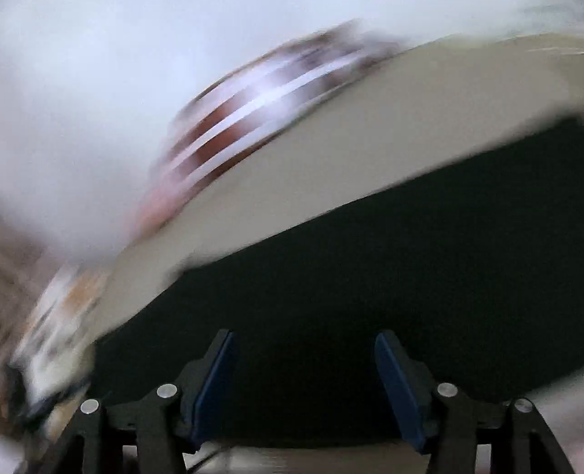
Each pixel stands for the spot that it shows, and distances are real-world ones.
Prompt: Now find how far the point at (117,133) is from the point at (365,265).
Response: About 84.9 cm apart.

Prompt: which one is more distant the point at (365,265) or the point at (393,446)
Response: My answer is the point at (365,265).

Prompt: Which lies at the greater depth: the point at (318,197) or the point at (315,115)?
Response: Probably the point at (315,115).

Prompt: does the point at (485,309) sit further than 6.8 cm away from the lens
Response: Yes.

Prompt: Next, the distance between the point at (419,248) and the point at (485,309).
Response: approx 6.9 cm

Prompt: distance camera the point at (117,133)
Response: Maybe 70.5 cm.

